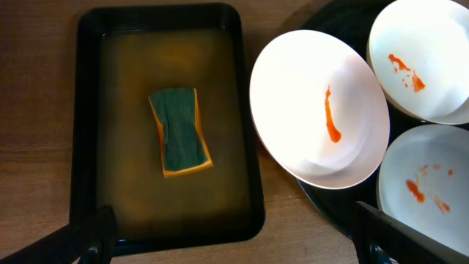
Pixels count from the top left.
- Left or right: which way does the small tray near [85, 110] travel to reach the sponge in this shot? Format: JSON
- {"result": "right"}
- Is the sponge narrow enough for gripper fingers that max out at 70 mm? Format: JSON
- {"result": true}
